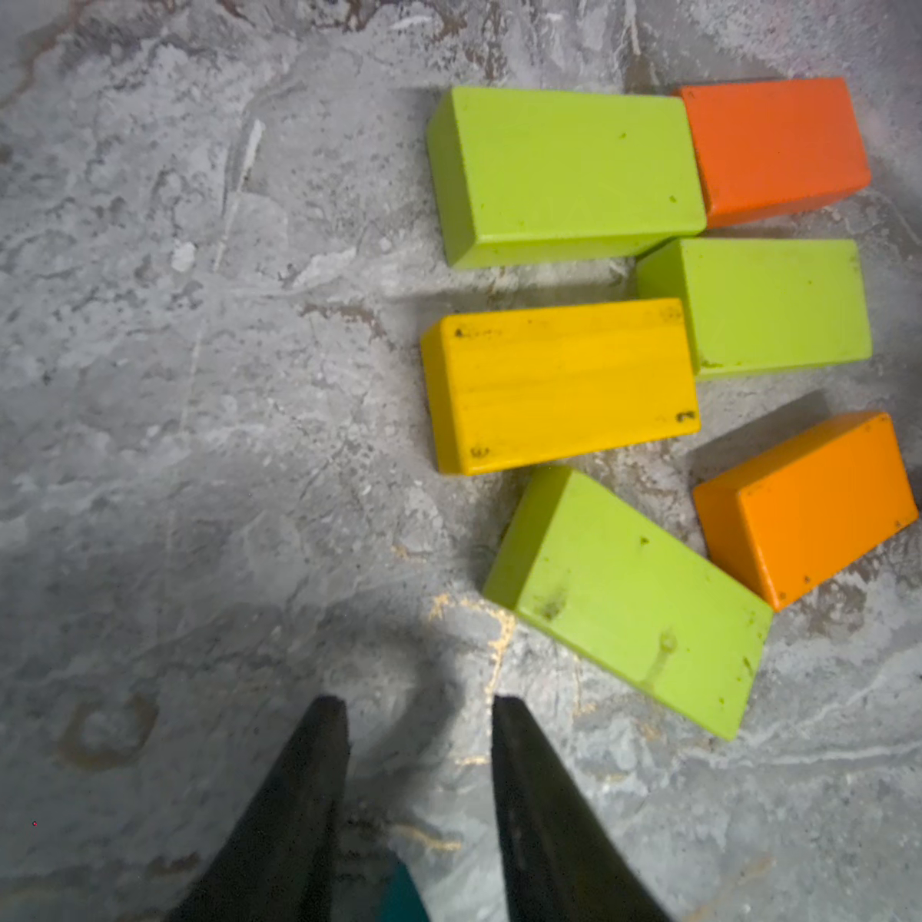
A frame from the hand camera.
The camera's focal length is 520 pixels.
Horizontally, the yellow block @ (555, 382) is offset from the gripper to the right.
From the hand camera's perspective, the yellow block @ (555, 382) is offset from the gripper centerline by 51 mm up.
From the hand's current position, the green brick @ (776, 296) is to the right.
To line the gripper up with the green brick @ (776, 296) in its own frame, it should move 83 mm right and 61 mm up.
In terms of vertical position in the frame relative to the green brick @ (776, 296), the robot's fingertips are further down.
